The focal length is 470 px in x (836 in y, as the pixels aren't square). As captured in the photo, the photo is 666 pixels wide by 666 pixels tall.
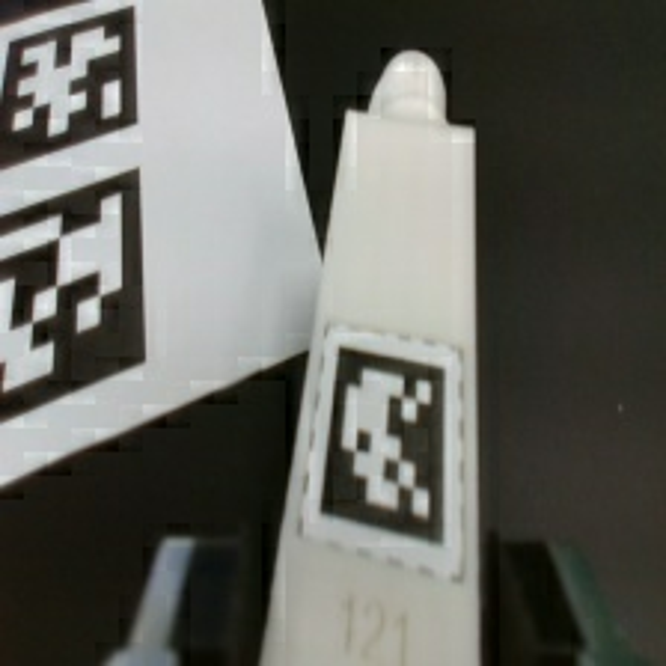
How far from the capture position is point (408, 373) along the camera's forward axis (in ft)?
0.278

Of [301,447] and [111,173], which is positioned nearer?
[301,447]

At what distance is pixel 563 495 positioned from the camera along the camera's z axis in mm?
108

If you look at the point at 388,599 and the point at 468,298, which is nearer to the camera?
the point at 388,599

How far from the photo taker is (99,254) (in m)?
0.139

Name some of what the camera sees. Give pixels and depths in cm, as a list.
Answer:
- marker board (120, 209): 14.6 cm
- white leg (388, 358): 8.6 cm

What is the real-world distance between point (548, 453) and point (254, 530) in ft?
0.228

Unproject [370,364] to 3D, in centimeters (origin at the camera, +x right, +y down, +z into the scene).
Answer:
(0.6, 0.4, 8.6)

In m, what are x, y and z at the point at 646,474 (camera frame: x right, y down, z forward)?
(0.072, 0.019, 0.109)

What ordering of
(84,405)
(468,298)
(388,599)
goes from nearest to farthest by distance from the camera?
(388,599)
(468,298)
(84,405)

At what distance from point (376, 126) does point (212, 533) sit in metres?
0.064

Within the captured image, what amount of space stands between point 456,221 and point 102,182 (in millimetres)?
113

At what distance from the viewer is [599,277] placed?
0.132m

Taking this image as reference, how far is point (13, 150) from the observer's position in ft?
0.518

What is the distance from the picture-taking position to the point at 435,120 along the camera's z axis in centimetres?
11.9

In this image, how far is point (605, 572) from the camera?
101 millimetres

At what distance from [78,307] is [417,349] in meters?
0.098

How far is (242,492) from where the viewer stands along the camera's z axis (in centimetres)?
10.9
